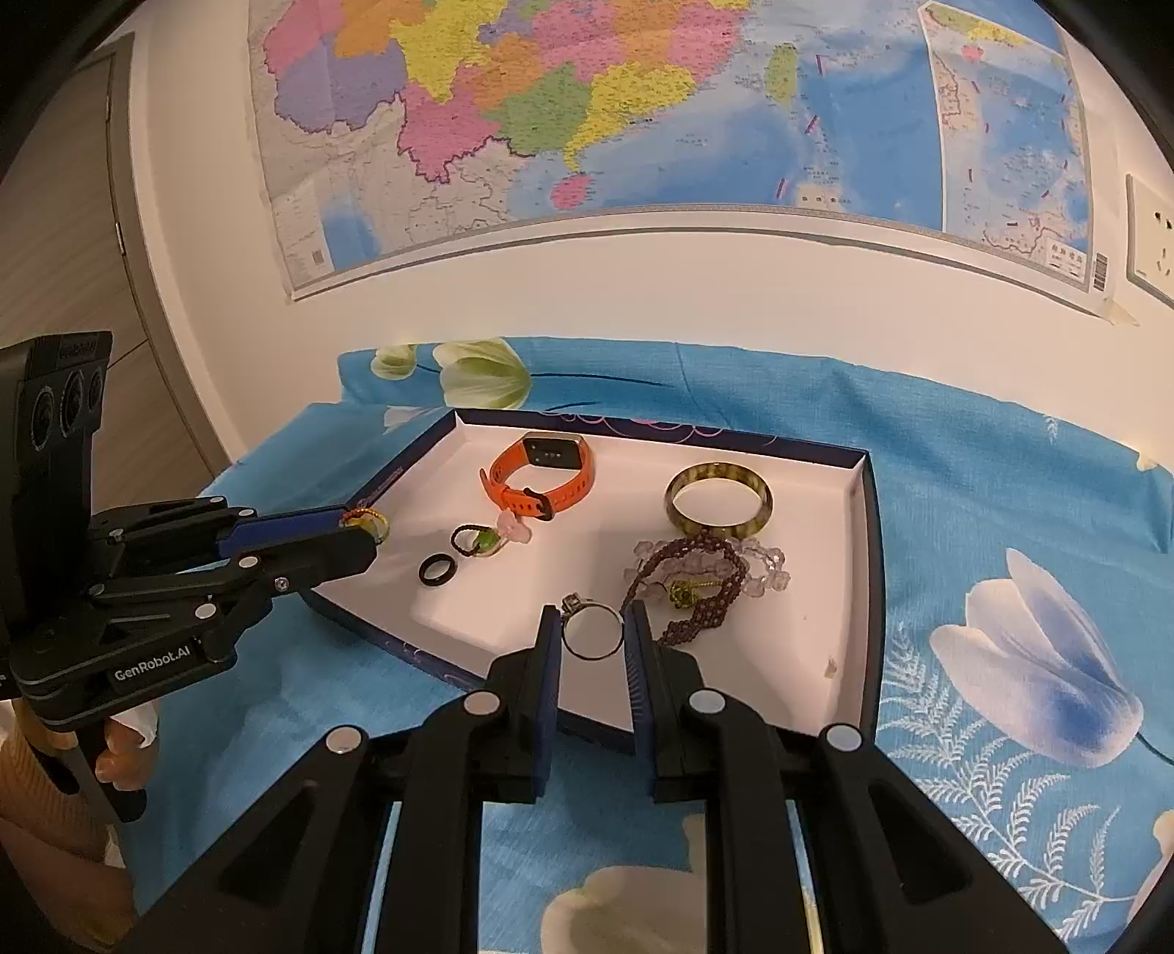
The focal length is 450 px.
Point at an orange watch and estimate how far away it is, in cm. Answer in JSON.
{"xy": [540, 448], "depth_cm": 29.7}
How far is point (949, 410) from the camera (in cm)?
24.2
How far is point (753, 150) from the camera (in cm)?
21.7
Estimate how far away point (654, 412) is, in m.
0.35
